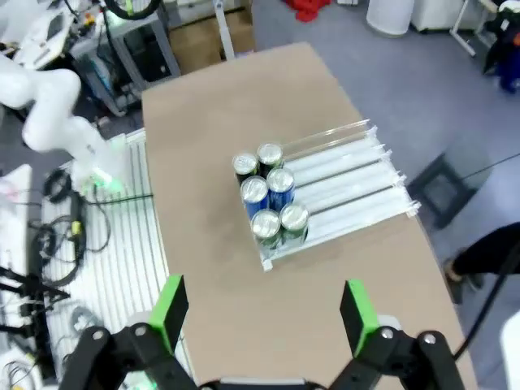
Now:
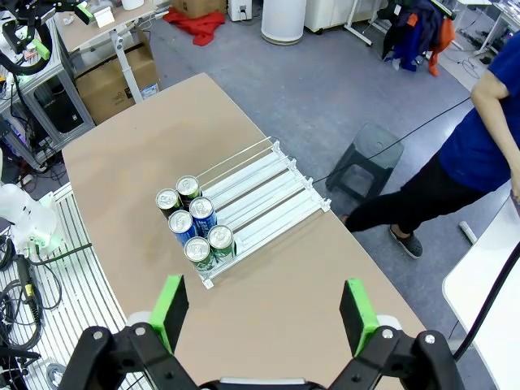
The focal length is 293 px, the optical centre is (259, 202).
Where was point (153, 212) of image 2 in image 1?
[227, 174]
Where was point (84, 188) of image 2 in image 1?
[158, 135]
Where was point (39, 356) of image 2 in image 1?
[68, 296]
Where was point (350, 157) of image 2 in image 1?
[438, 167]
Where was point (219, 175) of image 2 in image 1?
[305, 151]
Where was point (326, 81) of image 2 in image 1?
[425, 83]
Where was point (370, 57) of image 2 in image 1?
[471, 68]
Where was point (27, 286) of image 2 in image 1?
[75, 224]
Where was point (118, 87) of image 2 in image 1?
[212, 46]
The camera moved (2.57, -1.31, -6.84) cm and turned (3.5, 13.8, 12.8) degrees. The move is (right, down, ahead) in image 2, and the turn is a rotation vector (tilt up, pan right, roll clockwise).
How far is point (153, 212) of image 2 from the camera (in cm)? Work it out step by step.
In image 1: (227, 174)
Lens distortion: small
With the camera's turn undone = (227, 174) rotated by (-3.5, -13.8, -12.8) degrees = (149, 207)
Parallax in y = 207 - 212 = -5 px, too small to triangulate
Depth ≈ 75.6 cm
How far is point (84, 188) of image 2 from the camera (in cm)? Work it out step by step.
In image 1: (158, 135)
Lens distortion: too large to triangulate
Depth ≈ 78.2 cm
